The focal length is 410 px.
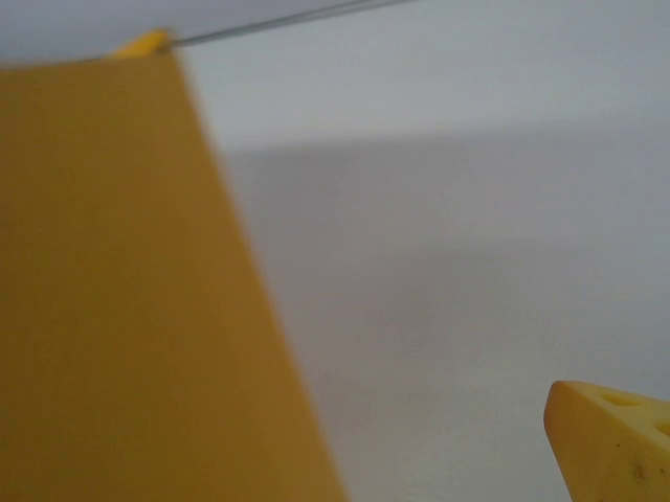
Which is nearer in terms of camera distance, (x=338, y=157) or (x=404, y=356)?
(x=404, y=356)

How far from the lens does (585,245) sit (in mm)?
254

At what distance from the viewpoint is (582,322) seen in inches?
9.16

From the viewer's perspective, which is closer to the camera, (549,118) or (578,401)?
(578,401)

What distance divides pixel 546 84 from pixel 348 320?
24.7 centimetres

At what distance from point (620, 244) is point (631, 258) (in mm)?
11

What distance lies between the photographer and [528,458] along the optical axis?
208 mm

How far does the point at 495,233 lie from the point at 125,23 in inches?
20.87

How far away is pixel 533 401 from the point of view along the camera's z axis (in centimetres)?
22.0

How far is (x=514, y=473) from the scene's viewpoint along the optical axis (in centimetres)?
20.6

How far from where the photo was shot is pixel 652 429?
0.069m

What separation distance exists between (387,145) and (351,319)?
0.150 m

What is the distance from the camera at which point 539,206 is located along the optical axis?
0.275 meters

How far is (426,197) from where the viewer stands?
30.2 centimetres

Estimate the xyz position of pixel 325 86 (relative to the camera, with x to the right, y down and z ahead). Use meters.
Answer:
(-0.012, -0.158, 0.395)

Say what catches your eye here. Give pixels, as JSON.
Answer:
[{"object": "card", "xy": [105, 293]}]

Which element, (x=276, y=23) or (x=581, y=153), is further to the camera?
(x=276, y=23)

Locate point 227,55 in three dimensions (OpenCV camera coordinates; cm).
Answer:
(-12.5, -22.2, 46.5)
